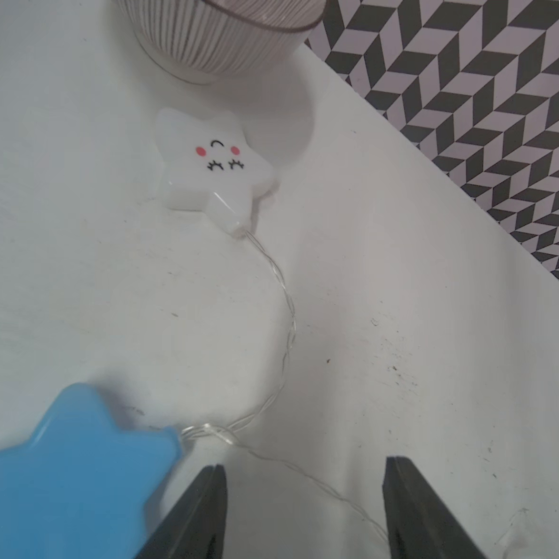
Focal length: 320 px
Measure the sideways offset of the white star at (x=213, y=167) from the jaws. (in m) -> 0.029 left
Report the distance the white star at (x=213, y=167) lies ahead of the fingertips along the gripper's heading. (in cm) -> 10.9
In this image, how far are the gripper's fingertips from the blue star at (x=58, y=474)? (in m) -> 0.064
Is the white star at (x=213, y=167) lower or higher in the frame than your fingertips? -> higher
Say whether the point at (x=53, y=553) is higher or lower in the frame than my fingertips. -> lower
